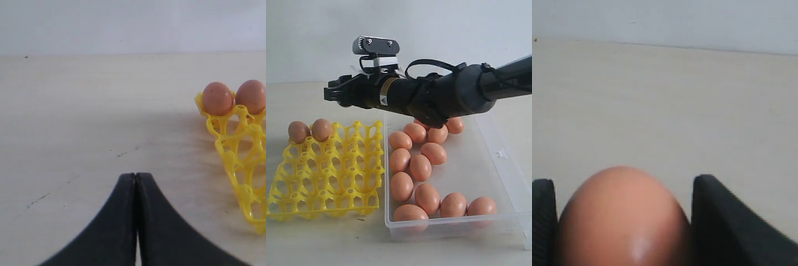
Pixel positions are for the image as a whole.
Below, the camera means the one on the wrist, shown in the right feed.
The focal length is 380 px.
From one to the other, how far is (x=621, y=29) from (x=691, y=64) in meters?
0.126

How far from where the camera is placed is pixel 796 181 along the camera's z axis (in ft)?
0.960

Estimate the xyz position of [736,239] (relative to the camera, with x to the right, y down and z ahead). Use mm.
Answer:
(15, 22, 86)

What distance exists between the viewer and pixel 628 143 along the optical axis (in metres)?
0.373

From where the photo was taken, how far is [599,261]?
9.8 centimetres

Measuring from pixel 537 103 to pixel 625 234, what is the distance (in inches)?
16.20

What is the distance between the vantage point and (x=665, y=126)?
37.5cm

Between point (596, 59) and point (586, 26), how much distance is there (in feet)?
0.210

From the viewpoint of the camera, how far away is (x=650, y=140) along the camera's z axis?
367mm

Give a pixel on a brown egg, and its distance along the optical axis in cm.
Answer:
(624, 234), 10.1 cm

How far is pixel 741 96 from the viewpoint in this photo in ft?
1.220

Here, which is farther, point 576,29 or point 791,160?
point 576,29

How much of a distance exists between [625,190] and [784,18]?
1.015 feet

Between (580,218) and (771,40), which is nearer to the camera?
(580,218)

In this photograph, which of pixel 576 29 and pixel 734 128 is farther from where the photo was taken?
pixel 576 29

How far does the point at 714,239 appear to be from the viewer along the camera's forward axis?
102 millimetres

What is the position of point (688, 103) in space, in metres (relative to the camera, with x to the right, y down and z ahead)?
(0.023, -0.030, 0.388)

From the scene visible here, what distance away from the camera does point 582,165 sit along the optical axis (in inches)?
14.60
